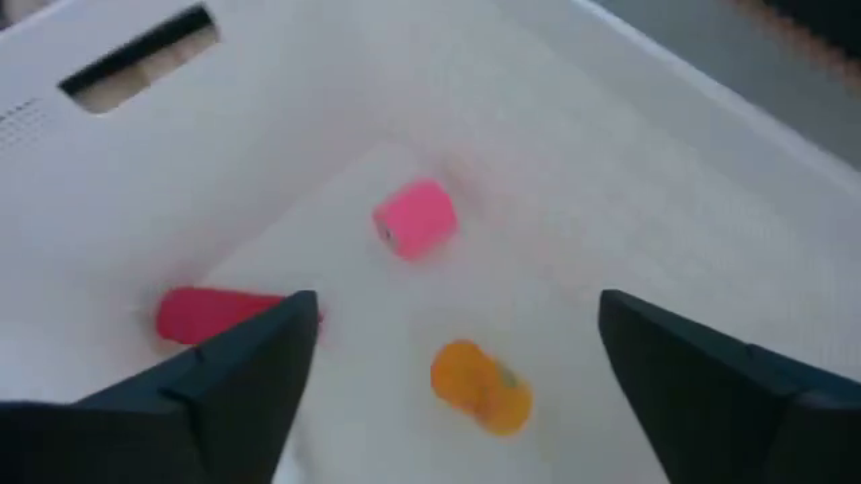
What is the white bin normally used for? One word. Storage
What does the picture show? Two dark gripper fingers reach into a white bin holding a pink roll-like object, a red elongated object and an orange object with two rounded ends.
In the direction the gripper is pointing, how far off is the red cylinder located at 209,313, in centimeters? Around 19.7 cm
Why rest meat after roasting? To keep it juicy
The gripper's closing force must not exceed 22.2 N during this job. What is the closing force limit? The closing force limit is 22.2 N.
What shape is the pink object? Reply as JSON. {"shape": "cylinder"}
